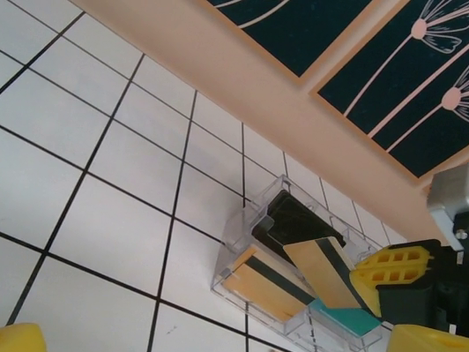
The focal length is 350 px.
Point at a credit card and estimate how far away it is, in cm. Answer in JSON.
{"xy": [323, 270], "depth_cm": 30.9}
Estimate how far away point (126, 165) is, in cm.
37.2
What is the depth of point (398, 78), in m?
0.58
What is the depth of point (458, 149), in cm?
67.1
